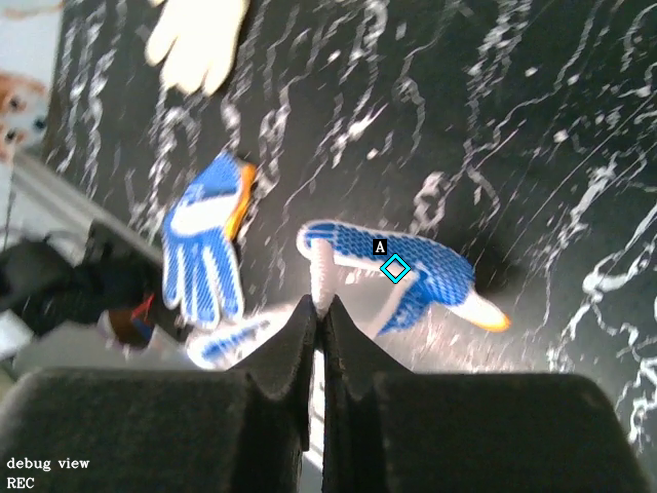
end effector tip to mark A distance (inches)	3
